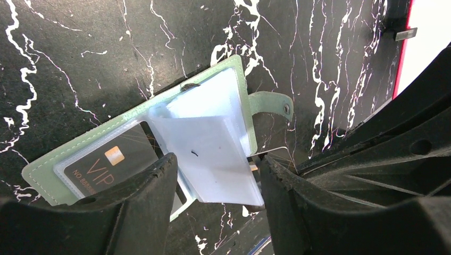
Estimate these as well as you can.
[INFO] the dark credit card at (126, 155) lateral offset: Left by 6 cm.
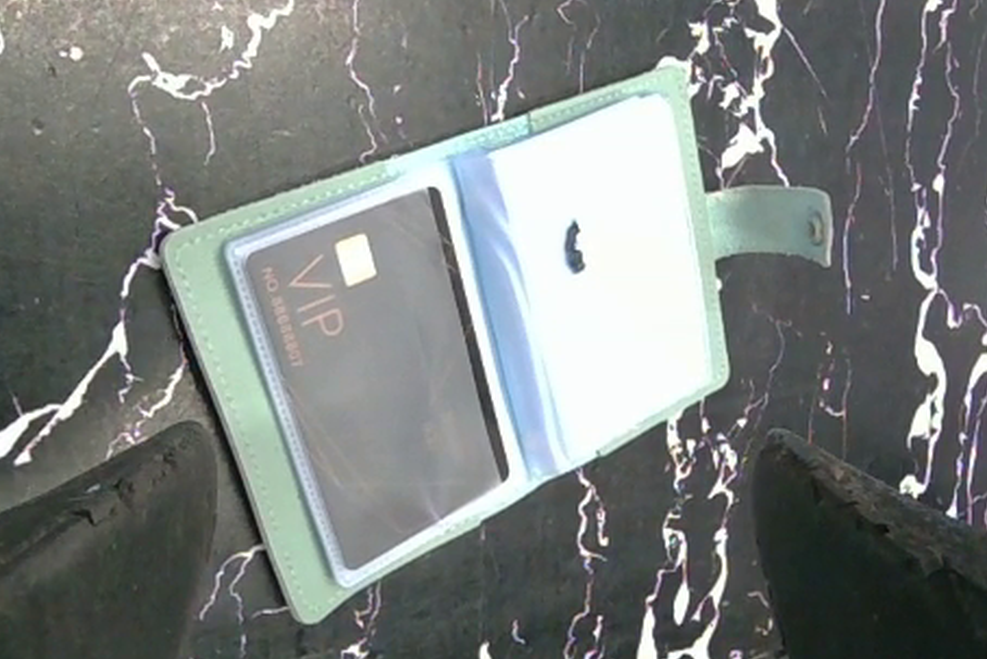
[INFO] the dark credit card at (355, 281) lateral offset: Left by 3 cm.
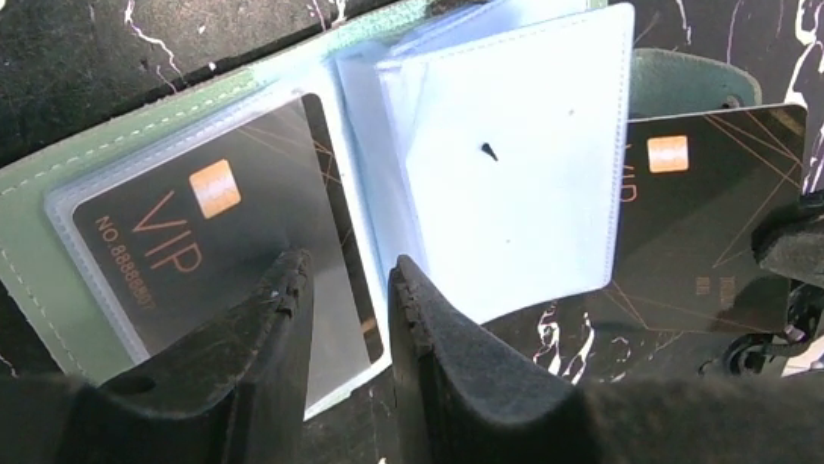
[INFO] the dark card at (188, 226) lateral offset: Left by 3 cm.
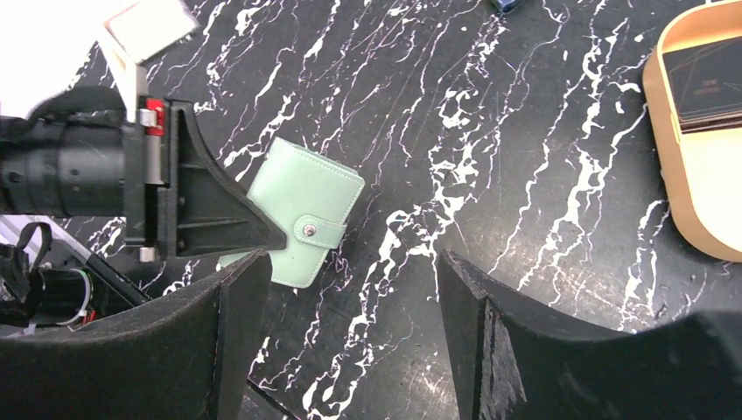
[INFO] the tan tray at (699, 155) lateral offset: Right by 26 cm.
